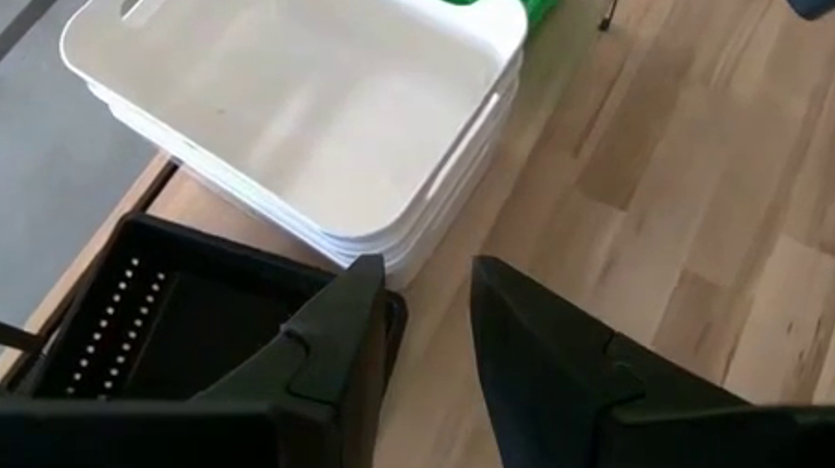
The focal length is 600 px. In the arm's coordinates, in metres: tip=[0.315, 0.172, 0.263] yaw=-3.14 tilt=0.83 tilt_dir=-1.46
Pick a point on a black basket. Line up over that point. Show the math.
Black basket: at (167, 328)
Going straight down, the gripper lands at: (460, 427)
Offset right in the picture ≈ -0.166 m
Offset up in the picture ≈ 0.051 m
Picture right, in the arm's axes = (cos(yaw), sin(yaw)) = (cos(-3.14), sin(-3.14)) = (-1.000, -0.002)
Picture up, in the arm's axes = (-sin(yaw), cos(yaw)) = (0.002, -1.000)
Move = offset right · picture right + offset up · picture up = -0.166 · (-1.000, -0.002) + 0.051 · (0.002, -1.000) = (0.166, -0.051) m
New position = tip + move = (0.315, 0.172) + (0.166, -0.051) = (0.481, 0.121) m
Length of the move = √(0.166² + (-0.051)²) = 0.174 m
Lined up to begin with (within 0.02 m)? 0.174 ≥ 0.02, so no
